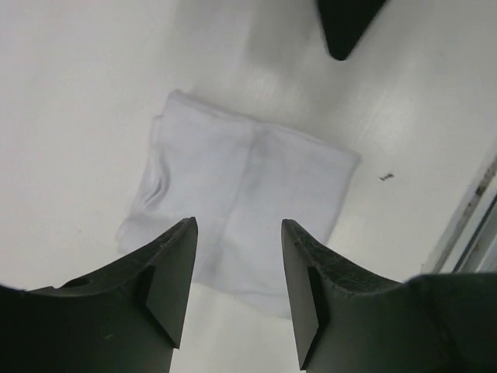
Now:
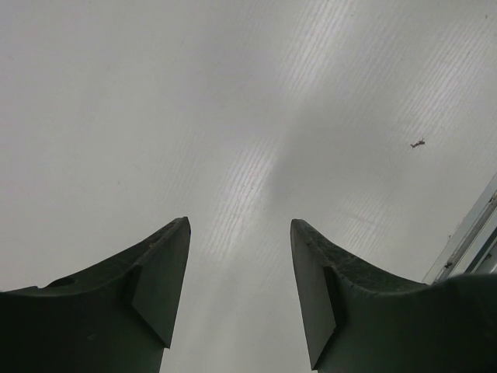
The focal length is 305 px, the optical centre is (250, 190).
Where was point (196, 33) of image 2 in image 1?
[157, 74]
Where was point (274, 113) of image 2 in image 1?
[243, 151]
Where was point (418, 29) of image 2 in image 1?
[378, 66]
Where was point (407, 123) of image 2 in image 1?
[375, 156]
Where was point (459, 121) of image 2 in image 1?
[423, 152]
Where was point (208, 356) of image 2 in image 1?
out of view
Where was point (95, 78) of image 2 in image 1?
[50, 122]
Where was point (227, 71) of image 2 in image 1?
[193, 112]
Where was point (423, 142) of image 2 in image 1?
[392, 175]
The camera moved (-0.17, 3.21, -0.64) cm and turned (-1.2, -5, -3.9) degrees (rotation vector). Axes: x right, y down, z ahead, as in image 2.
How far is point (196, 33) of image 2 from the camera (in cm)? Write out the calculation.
Match in image 1: (157, 74)
Lens distortion: small
Without the rotation = (157, 74) rotated by (1.2, 5, 3.9) degrees = (193, 64)
Shift in y = 64 - 33 = 31 px
Pixels from centre = 64 - 190 = -126 px
Depth = (focal length * move down - pixels from centre * move ahead) / shift = (305 * 3.21 - (-126) * (-0.64)) / 31 = (979.05 - 80.64) / 31 = 898.41 / 31 = 29.0 cm
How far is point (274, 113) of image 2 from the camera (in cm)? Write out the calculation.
Match in image 1: (243, 151)
Lens distortion: small
Without the rotation = (243, 151) rotated by (1.2, 5, 3.9) degrees = (273, 145)
Shift in y = 145 - 113 = 32 px
Pixels from centre = 145 - 190 = -45 px
Depth = (focal length * move down - pixels from centre * move ahead) / shift = (305 * 3.21 - (-45) * (-0.64)) / 32 = (979.05 - 28.8) / 32 = 950.25 / 32 = 29.7 cm
